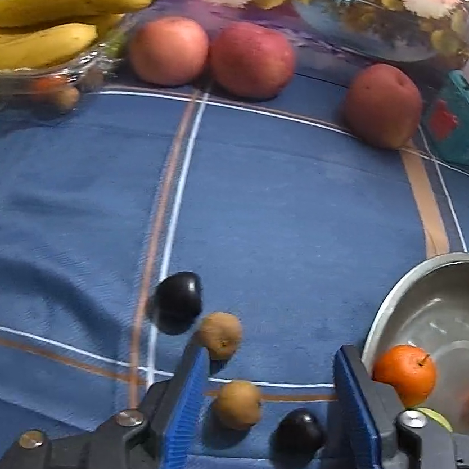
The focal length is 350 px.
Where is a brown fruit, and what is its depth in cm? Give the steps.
Position in the image: (219, 328)
Edge pixels: (220, 312), (220, 359)
Span in pixels = 359 - 312 = 47 px
Actual span ≈ 2.5 cm
Distance from the camera = focal length · actual span / span in pixels = 350 · 2.5 / 47 = 18.6 cm
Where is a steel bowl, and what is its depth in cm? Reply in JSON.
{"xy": [463, 308], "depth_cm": 24.6}
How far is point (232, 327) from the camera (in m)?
0.182
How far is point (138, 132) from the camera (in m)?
0.246
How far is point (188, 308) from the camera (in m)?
0.184
